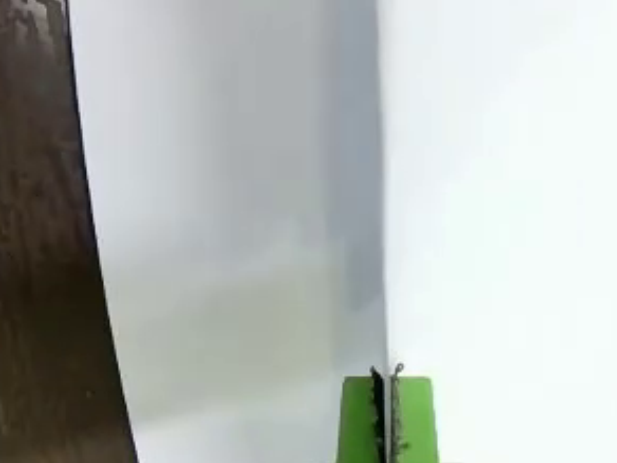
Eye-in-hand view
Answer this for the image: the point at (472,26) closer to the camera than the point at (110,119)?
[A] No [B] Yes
[A] No
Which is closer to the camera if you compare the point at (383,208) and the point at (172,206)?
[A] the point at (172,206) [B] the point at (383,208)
[A] the point at (172,206)
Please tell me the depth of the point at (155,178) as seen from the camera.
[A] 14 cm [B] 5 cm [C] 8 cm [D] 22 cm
[A] 14 cm
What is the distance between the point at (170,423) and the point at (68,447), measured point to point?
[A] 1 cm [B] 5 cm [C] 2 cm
[C] 2 cm
